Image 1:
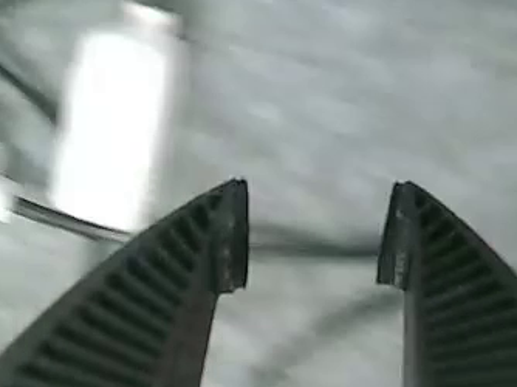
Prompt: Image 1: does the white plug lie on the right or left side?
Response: left

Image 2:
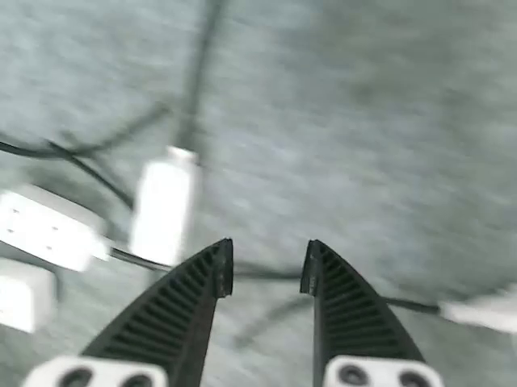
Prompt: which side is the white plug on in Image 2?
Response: left

